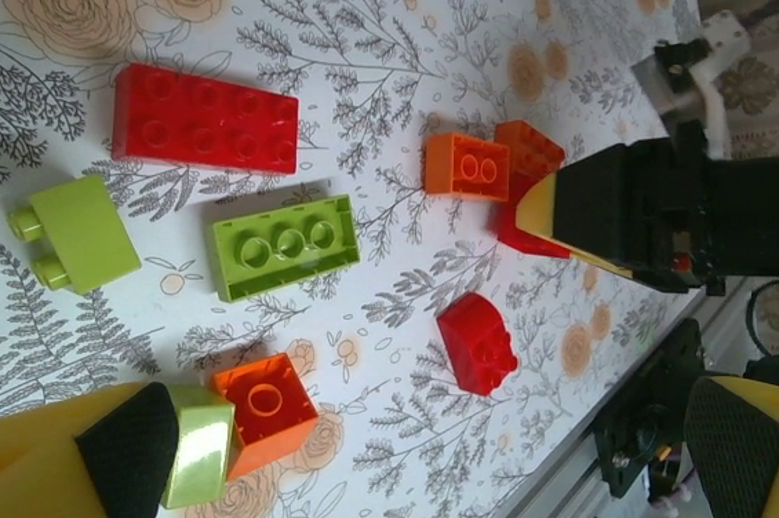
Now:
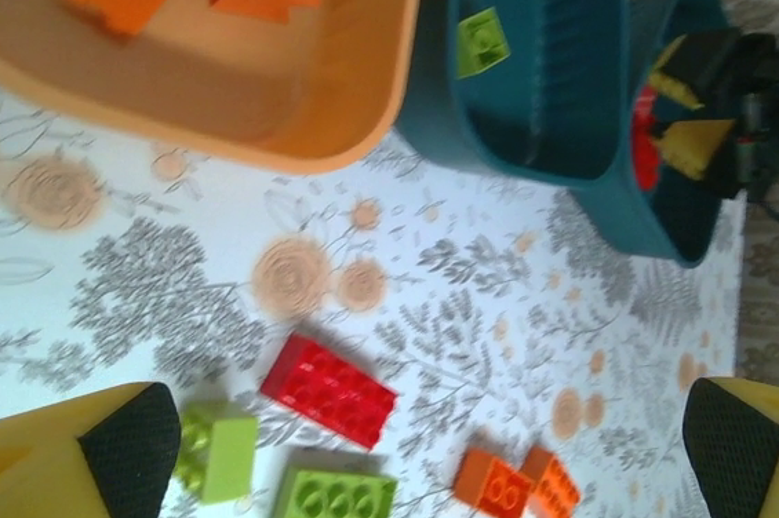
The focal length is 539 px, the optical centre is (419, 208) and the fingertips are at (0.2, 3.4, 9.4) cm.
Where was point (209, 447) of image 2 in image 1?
[45, 230]
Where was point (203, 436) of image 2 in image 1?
[30, 220]
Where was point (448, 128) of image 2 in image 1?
out of view
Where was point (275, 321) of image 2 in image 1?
[82, 66]
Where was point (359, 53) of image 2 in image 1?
out of view
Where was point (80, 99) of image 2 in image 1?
out of view
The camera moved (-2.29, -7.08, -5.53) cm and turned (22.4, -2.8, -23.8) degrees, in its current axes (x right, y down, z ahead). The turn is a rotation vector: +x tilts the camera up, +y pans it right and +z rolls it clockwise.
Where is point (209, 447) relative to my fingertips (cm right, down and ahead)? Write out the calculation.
In image 1: (45, 230)
Lens distortion: small
With the camera's turn undone = (45, 230) rotated by (-22.4, 2.8, 23.8) degrees = (49, 288)
Shift in x = 49 - 209 = -160 px
Pixels from centre = 49 - 419 = -370 px
Depth = (focal length * move right - pixels from centre * move ahead) / shift = (539 * (-2.29) - (-370) * (-5.53)) / (-160) = (-1234.31 - 2046.1) / (-160) = -3280.41 / (-160) = 20.5 cm
Right of the camera ~ -8.1 cm
Down from the camera ~ 9.2 cm
Offset = (right, down, depth) - fingertips = (-8.1, 9.2, 20.5) - (0.2, 3.4, 9.4) = (-8.3, 5.8, 11.1) cm
Is that point where the fingertips would close? no
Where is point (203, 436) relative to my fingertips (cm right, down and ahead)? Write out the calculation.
In image 1: (30, 220)
Lens distortion: small
With the camera's turn undone = (30, 220) rotated by (-22.4, 2.8, 23.8) degrees = (43, 273)
Shift in y = 273 - 436 = -163 px
Pixels from centre = 273 - 208 = 65 px
Depth = (focal length * move down - pixels from centre * move ahead) / shift = (539 * (-7.08) - 65 * (-5.53)) / (-163) = (-3816.12 - (-359.45)) / (-163) = -3456.67 / (-163) = 21.2 cm
Right of the camera = (x - centre x) * depth / focal length = (203 - 419) * 21.2 / 539 = -8.5 cm
Down from the camera = (y - centre y) * depth / focal length = (436 - 208) * 21.2 / 539 = 9.0 cm
Offset = (right, down, depth) - fingertips = (-8.5, 9.0, 21.2) - (0.2, 3.4, 9.4) = (-8.7, 5.6, 11.8) cm
Is that point where the fingertips would close? no
